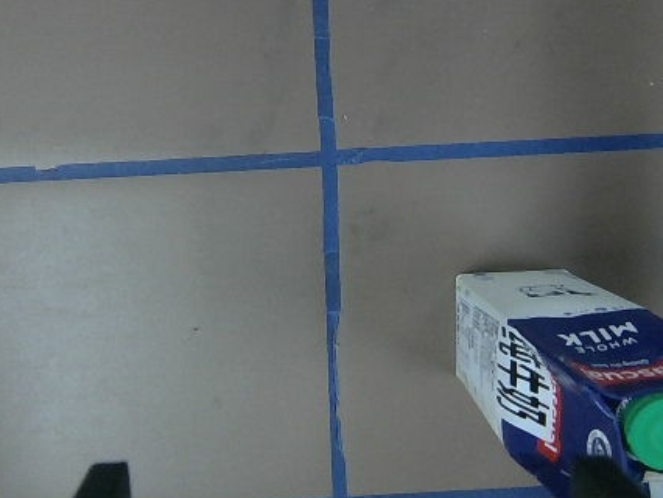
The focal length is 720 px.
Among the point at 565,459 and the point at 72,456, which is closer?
the point at 565,459

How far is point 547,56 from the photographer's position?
46.5cm

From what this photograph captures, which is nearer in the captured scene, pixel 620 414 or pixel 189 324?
pixel 620 414

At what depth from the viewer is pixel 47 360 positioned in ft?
1.576

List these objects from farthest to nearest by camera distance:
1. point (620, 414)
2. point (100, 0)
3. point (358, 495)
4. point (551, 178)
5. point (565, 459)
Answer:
point (358, 495), point (551, 178), point (100, 0), point (565, 459), point (620, 414)

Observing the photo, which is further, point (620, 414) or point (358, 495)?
point (358, 495)

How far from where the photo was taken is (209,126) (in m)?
0.459

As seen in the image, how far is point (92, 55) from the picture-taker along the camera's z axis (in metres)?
0.447

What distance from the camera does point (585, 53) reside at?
0.467 m

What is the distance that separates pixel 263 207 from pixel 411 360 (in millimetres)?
143

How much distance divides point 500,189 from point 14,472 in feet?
1.246

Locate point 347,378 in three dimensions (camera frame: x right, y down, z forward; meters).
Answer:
(0.011, 0.088, 0.496)

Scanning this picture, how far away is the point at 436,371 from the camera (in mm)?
499

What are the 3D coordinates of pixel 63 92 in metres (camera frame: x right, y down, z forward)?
(-0.171, -0.100, 0.449)

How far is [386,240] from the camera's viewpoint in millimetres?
480

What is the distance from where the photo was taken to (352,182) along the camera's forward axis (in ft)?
1.549

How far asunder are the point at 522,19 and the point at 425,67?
0.222 ft

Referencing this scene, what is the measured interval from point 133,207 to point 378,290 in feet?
0.560

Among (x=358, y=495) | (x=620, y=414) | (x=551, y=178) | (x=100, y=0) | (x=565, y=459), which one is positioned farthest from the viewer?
(x=358, y=495)

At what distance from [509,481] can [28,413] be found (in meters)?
0.332

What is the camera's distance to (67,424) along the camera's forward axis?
489mm

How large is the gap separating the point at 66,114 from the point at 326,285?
0.662 feet

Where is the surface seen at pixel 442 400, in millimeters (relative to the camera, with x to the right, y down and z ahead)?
(75, 103, 503)
